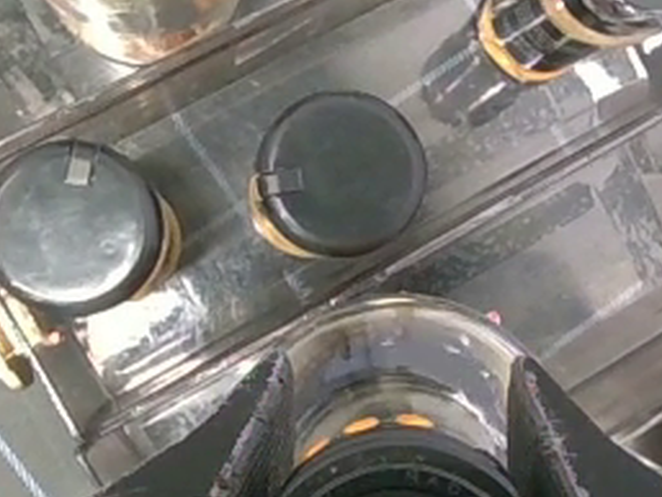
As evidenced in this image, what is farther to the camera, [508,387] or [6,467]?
[6,467]

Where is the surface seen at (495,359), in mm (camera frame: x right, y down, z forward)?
(26, 18, 158)

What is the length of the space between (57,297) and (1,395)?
118 mm

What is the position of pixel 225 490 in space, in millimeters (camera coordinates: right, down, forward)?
(-10, 22, 95)

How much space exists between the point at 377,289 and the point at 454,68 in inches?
3.24

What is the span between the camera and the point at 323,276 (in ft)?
1.143

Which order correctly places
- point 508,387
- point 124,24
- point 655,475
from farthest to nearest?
1. point 124,24
2. point 508,387
3. point 655,475

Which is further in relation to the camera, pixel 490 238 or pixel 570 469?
pixel 490 238

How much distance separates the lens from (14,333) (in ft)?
0.979

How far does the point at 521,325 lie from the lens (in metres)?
0.356

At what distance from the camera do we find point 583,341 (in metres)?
0.358

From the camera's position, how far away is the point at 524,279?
356mm

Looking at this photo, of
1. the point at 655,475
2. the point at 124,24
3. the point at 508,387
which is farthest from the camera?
the point at 124,24

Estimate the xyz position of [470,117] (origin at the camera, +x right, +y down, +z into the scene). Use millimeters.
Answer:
(49, -46, 354)

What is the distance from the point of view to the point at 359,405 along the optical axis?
0.125m

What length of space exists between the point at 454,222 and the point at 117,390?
0.416 ft

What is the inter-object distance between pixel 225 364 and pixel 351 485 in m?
0.247

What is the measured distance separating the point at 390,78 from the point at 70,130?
0.108 meters

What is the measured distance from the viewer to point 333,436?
116mm

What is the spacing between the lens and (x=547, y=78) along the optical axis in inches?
13.71

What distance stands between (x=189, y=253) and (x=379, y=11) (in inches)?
4.17

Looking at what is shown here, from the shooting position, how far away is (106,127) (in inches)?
12.77
